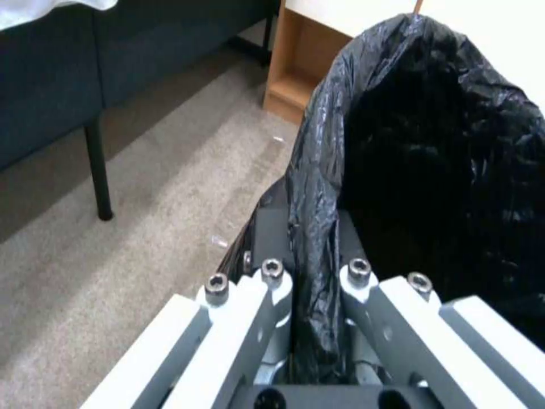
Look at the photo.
Depth reading at pixel x=527, y=44 in cm?
Answer:
101.2
Under 150 centimetres from the camera, pixel x=212, y=21? Yes or no?
Answer:
yes
If I'm looking through this camera, how far away is pixel x=21, y=186 in cm?
Answer:
57.5
Is it more than 29 centimetres from the camera to pixel x=104, y=256? Yes or no?
Answer:
yes
How far back from the lens is pixel x=338, y=296 in cm?
Answer:
9.1
